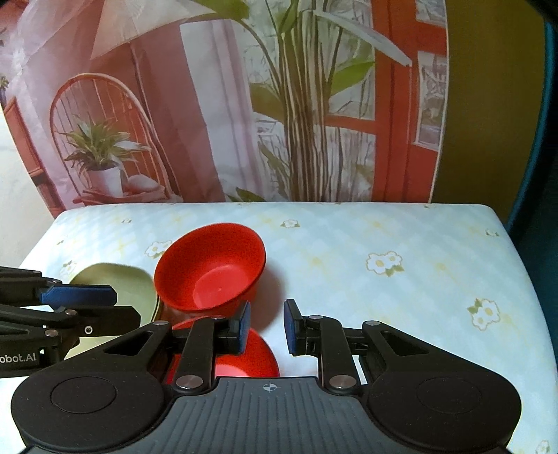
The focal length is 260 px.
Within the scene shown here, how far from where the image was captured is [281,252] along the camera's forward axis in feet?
1.054

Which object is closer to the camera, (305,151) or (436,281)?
(436,281)

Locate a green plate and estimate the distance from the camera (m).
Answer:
(122, 283), 0.280 m

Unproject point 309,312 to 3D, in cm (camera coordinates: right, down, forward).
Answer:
(4.1, 6.9, 25.3)

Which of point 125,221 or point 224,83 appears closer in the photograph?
point 224,83

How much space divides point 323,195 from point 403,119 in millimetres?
192

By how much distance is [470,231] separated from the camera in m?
0.289

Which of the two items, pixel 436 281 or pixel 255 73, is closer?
pixel 436 281

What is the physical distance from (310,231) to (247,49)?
28.1cm

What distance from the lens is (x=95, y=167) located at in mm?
540

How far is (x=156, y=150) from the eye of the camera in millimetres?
473

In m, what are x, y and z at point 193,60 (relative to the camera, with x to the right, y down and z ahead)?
(-0.118, -0.287, 0.325)

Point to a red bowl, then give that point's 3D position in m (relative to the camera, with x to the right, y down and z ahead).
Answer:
(209,269), at (-0.069, 0.031, 0.303)

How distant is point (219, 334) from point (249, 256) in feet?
0.619

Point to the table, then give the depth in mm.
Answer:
(383, 231), 321 mm

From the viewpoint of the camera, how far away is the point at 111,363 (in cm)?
5.5

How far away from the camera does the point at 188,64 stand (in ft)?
1.085

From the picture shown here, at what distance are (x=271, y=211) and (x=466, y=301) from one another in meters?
0.298

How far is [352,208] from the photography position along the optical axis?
1.223ft

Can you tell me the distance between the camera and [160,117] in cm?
41.4

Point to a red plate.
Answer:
(260, 356)
